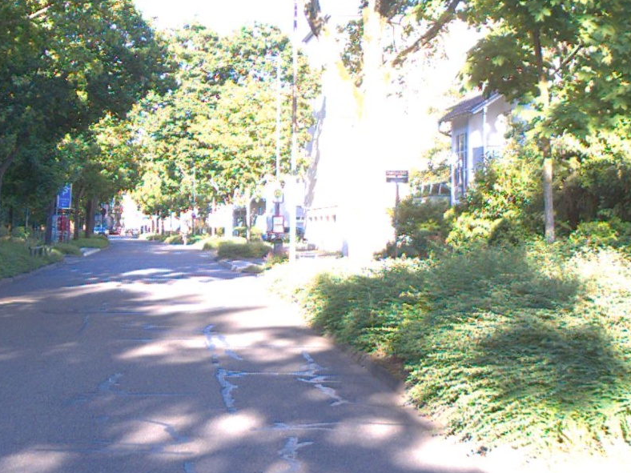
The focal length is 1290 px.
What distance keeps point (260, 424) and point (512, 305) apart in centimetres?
229

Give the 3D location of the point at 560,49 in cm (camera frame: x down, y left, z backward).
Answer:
(-192, -262, -1414)

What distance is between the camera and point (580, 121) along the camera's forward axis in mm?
13220

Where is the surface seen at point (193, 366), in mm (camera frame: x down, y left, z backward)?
(1403, 1389, -14642)

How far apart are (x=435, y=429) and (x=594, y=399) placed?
6.20ft

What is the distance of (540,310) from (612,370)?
1295mm

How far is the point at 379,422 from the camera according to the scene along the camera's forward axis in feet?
35.1

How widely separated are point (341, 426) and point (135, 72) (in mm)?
35184

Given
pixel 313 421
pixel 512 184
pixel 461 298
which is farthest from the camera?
pixel 512 184

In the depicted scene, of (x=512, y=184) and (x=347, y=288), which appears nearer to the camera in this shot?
(x=347, y=288)

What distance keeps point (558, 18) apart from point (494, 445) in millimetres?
5375

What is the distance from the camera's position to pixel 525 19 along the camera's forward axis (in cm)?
1353

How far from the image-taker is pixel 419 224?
178 ft

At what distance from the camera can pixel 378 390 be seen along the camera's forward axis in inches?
506

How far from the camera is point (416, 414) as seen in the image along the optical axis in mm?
11290

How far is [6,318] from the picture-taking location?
22.0 metres

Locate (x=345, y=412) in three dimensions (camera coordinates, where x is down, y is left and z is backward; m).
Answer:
(1.44, -0.25, -11.17)

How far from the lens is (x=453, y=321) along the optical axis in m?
11.9

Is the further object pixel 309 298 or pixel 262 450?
pixel 309 298

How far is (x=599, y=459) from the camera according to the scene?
8.53 metres

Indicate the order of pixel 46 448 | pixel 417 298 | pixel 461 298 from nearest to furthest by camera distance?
pixel 46 448, pixel 461 298, pixel 417 298

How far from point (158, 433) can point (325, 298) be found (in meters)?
10.8
